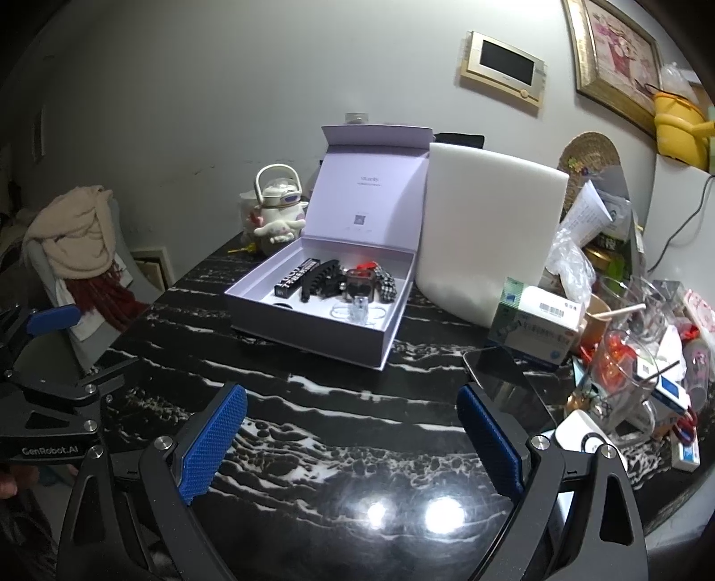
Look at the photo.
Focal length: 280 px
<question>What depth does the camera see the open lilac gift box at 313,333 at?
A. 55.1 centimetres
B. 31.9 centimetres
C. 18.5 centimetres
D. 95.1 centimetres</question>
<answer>B</answer>
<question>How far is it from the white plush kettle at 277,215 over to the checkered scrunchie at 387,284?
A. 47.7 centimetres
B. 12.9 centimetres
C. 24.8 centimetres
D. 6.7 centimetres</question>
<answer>C</answer>
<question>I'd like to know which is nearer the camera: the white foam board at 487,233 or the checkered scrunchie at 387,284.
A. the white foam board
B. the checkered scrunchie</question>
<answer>A</answer>
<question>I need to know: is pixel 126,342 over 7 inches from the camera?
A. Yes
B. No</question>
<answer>A</answer>
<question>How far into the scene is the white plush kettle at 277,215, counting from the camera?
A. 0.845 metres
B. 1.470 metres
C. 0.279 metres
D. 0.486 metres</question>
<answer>D</answer>
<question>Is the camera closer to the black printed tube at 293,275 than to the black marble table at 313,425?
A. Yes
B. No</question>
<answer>B</answer>
